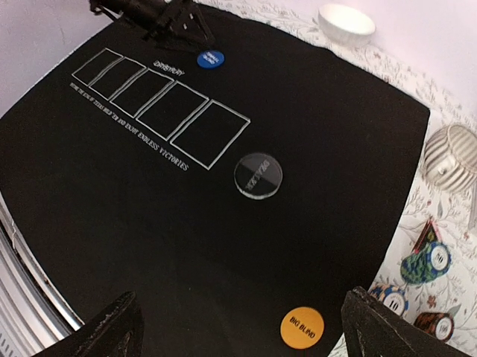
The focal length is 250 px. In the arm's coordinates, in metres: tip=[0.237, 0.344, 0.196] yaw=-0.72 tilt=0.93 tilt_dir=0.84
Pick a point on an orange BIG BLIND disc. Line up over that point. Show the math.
Orange BIG BLIND disc: at (302, 327)
Spot straight below the gripper: (242, 303)
Offset right in the image ≈ 0.064 m
Offset up in the image ≈ -0.033 m
Image right, in the arm's axes = (cos(yaw), sin(yaw)) = (cos(-0.72), sin(-0.72)) = (0.752, -0.659)
Image up, in the arm's axes = (-sin(yaw), cos(yaw)) = (0.659, 0.752)
Move = offset right · image right + offset up · image up = 0.064 · (0.752, -0.659) + (-0.033) · (0.659, 0.752) = (0.026, -0.067) m
New position = tip + move = (0.237, 0.344) + (0.026, -0.067) = (0.263, 0.277) m
Distance to move = √(0.026² + (-0.067)²) = 0.072 m
Already lined up (within 0.02 m)? 0.072 ≥ 0.02, so no
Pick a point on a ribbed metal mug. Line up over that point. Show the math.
Ribbed metal mug: at (451, 156)
Spot straight below the gripper: (242, 303)
Offset right in the image ≈ 0.280 m
Offset up in the image ≈ 0.139 m
Image right, in the arm's axes = (cos(yaw), sin(yaw)) = (cos(-0.72), sin(-0.72)) = (0.752, -0.659)
Image up, in the arm's axes = (-sin(yaw), cos(yaw)) = (0.659, 0.752)
Move = offset right · image right + offset up · image up = 0.280 · (0.752, -0.659) + 0.139 · (0.659, 0.752) = (0.302, -0.080) m
New position = tip + move = (0.237, 0.344) + (0.302, -0.080) = (0.539, 0.264) m
Distance to move = √(0.302² + (-0.080)²) = 0.312 m
Already lined up (within 0.02 m)? 0.312 ≥ 0.02, so no
